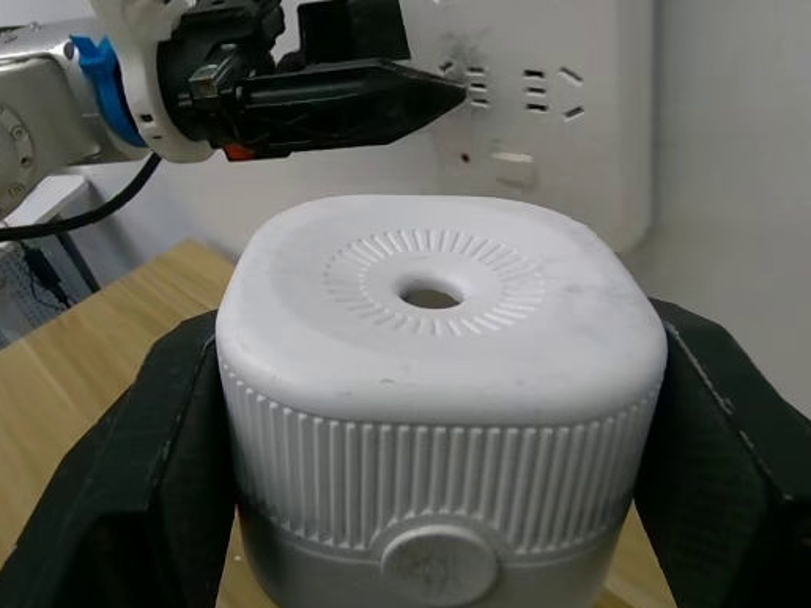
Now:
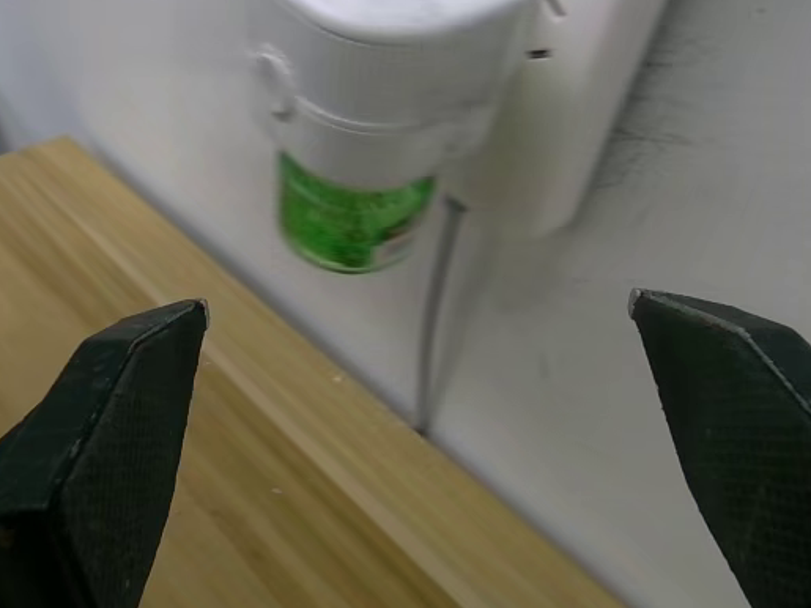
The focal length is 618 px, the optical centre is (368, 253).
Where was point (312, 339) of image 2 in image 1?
hidden
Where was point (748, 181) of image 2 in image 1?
[769, 177]
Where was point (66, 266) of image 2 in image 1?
hidden
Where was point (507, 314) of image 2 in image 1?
hidden
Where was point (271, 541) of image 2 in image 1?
hidden
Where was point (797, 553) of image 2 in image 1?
on the gripper
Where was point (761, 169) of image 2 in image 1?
[777, 165]
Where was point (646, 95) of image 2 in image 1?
[668, 124]
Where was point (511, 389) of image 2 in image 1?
hidden
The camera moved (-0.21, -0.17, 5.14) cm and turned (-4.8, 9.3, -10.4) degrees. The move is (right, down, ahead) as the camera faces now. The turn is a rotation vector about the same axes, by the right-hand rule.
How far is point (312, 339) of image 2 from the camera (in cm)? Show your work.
Same point in image 1: hidden, so can't triangulate
Estimated depth ≈ 41.0 cm
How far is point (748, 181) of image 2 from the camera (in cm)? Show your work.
Same point in image 1: (769, 177)
Lens distortion: too large to triangulate
Estimated depth ≈ 17.1 cm
